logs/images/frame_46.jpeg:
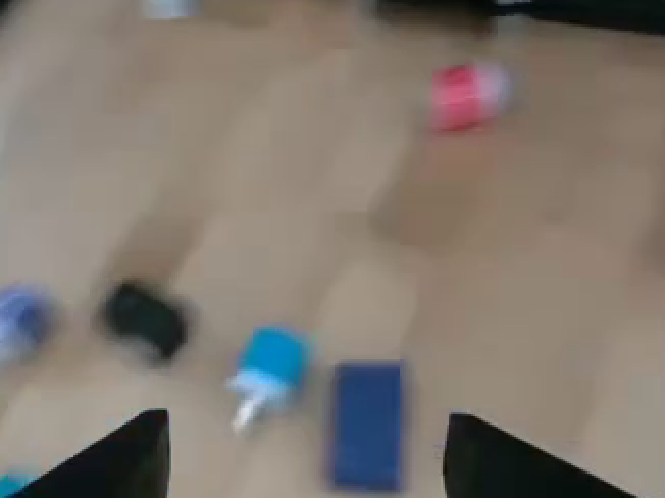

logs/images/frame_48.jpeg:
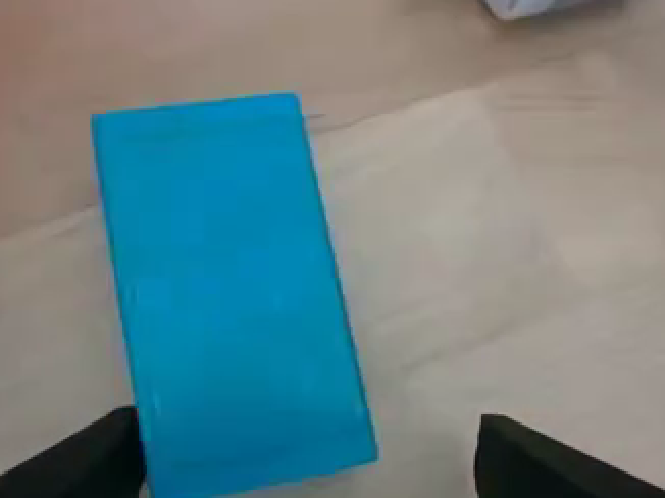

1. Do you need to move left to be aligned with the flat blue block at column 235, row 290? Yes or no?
yes
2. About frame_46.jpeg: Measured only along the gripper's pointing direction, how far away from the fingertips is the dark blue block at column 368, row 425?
roughly 18.5 cm
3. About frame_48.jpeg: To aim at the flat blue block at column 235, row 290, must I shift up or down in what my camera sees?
up
